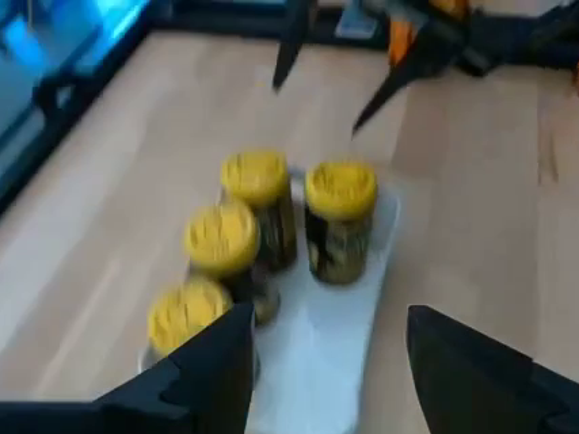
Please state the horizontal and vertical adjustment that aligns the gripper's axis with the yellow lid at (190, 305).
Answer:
Left: 6.3 centimetres, then down: 6.3 centimetres
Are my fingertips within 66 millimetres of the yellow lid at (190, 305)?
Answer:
No
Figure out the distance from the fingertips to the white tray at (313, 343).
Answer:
Roughly 24.7 centimetres
